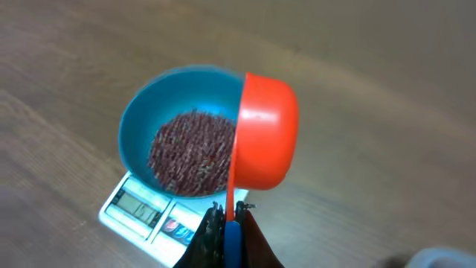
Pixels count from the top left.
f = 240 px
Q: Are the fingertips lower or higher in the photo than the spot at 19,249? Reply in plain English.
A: In the photo, the fingertips appear higher than the spot at 19,249.
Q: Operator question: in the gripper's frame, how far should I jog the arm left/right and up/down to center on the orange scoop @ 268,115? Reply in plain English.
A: Go 1.5 cm to the right and 3.3 cm up.
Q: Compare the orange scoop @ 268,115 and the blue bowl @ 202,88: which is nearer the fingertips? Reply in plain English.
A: My pick is the orange scoop.
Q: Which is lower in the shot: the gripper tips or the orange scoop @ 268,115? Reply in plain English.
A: In the shot, the gripper tips appear lower than the orange scoop @ 268,115.
